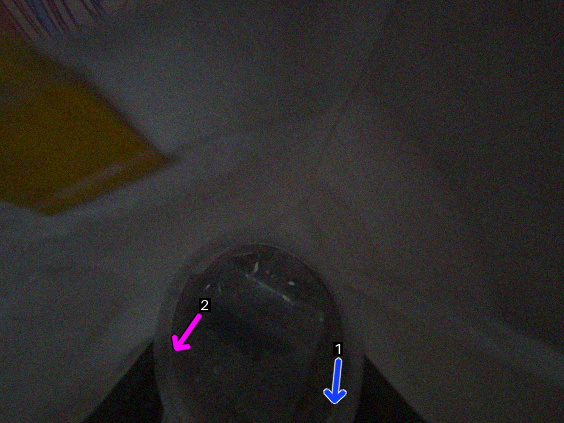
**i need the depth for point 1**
About 80 mm.

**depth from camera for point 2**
Its depth is about 83 mm.

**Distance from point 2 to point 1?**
I'd say 57 mm.

